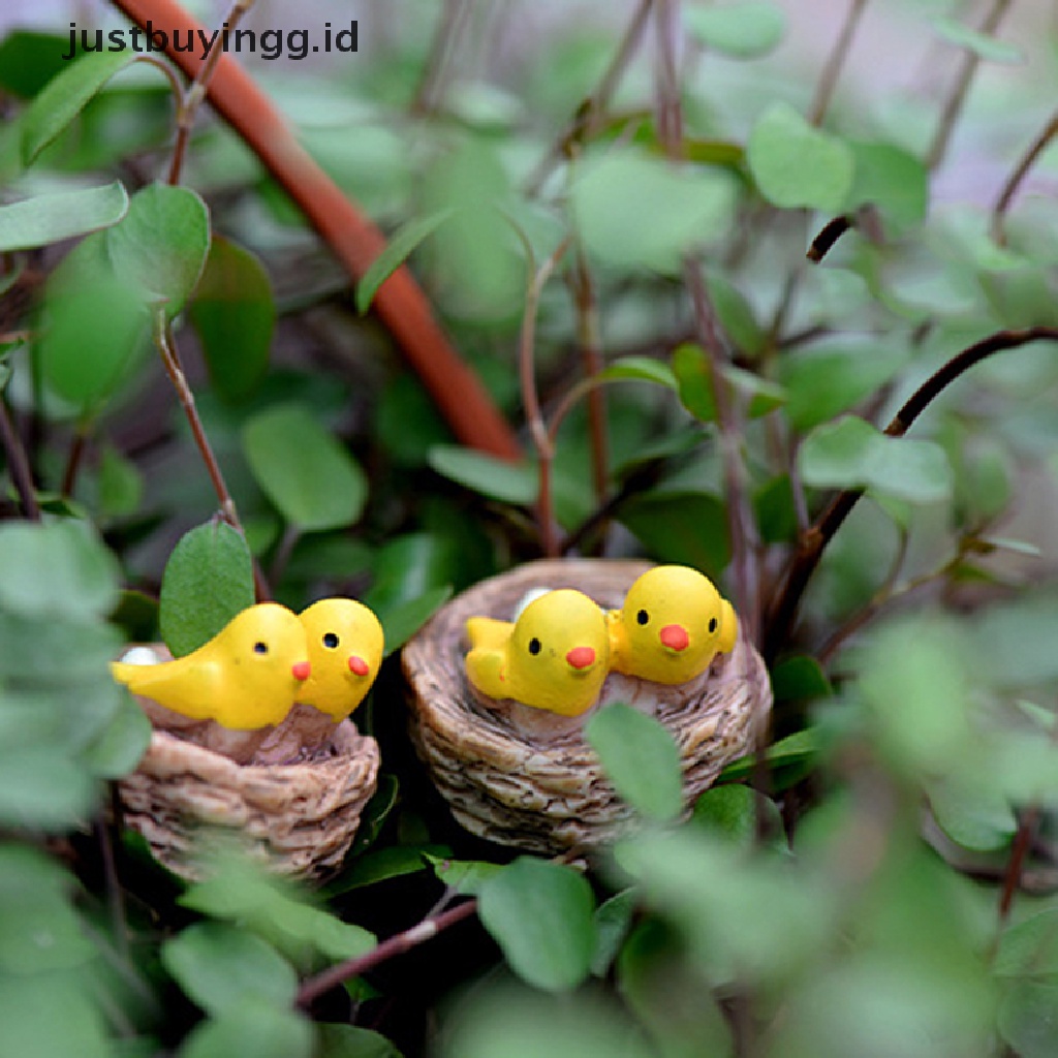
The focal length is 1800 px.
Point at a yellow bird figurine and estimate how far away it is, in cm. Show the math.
Pixel: (230, 672)
Edges: (133, 693), (307, 653)
Apparent size = sqrt((307 - 133)^2 + (693 - 653)^2) = 179 px
Real size ≈ 1.5 cm
Distance = focal length * real size / apparent size = 1800 * 1.5 / 179 = 15.1 cm
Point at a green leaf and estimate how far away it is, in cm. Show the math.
Pixel: (649, 211)
Edges: (572, 207), (734, 211)
Apparent size = sqrt((734 - 572)^2 + (211 - 207)^2) = 162 px
Real size ≈ 1.1 cm
Distance = focal length * real size / apparent size = 1800 * 1.1 / 162 = 12.2 cm
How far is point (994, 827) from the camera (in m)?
0.157
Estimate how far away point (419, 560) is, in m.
0.183
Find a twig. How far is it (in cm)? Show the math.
Pixel: (728, 457)
Edges: (696, 263), (753, 638)
Apparent size = sqrt((753 - 696)^2 + (638 - 263)^2) = 379 px
Real size ≈ 3.2 cm
Distance = focal length * real size / apparent size = 1800 * 3.2 / 379 = 15.2 cm
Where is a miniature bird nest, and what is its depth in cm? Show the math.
Pixel: (549, 749)
Edges: (412, 727), (768, 714)
Apparent size = sqrt((768 - 412)^2 + (727 - 714)^2) = 356 px
Real size ≈ 3.2 cm
Distance = focal length * real size / apparent size = 1800 * 3.2 / 356 = 16.2 cm
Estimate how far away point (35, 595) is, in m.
0.127
